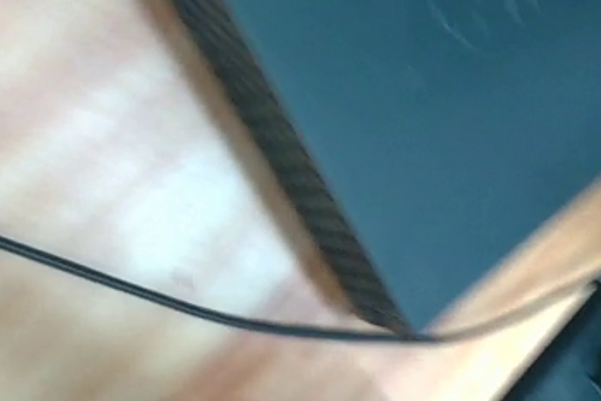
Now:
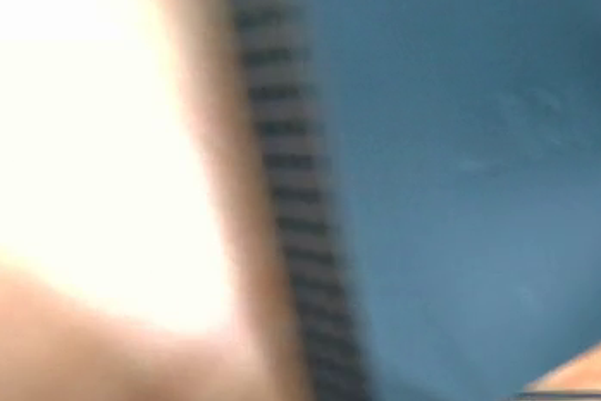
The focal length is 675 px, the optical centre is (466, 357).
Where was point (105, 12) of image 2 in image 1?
out of view
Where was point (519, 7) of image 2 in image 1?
out of view
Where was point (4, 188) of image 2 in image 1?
out of view
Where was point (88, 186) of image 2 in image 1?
out of view
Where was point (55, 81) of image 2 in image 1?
out of view
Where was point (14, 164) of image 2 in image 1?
out of view
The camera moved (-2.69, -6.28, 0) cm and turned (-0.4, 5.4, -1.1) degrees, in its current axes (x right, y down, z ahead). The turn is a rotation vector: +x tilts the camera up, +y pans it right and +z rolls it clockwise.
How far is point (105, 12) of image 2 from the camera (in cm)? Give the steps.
In image 1: out of view, so can't triangulate
Depth by eye ≈ 9.4 cm
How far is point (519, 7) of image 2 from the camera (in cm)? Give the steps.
In image 1: out of view, so can't triangulate
Depth by eye ≈ 11.8 cm
